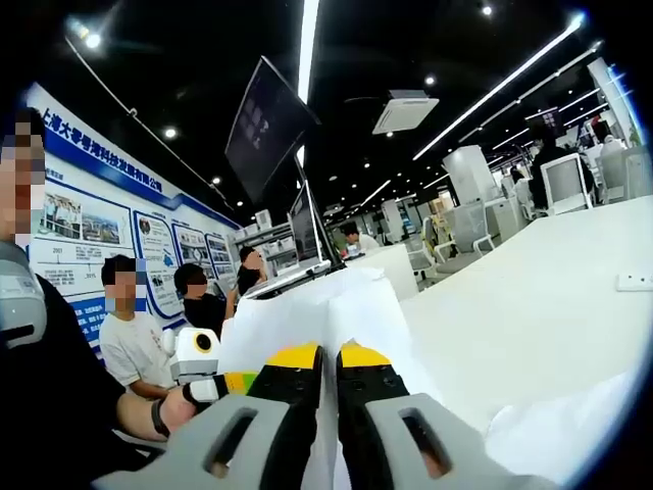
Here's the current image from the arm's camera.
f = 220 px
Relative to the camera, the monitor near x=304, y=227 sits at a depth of 2.4 ft.
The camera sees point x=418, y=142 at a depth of 14.1 ft.
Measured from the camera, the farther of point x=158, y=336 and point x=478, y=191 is point x=478, y=191.
